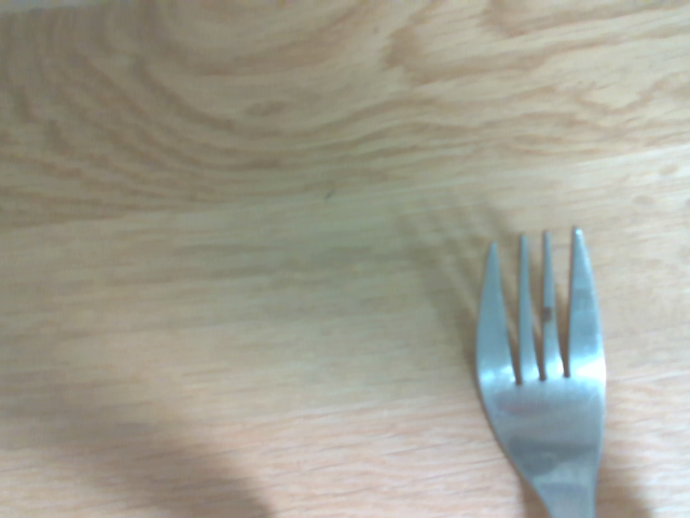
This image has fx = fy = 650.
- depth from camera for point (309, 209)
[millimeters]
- 152 millimeters from the camera.
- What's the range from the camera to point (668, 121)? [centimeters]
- Approximately 15.2 centimeters.
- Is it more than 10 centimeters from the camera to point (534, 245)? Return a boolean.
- true
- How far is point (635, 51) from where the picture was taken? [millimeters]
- 152 millimeters, roughly.
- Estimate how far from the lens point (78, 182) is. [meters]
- Close to 0.153 meters.
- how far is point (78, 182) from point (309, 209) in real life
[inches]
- Just about 2.1 inches.
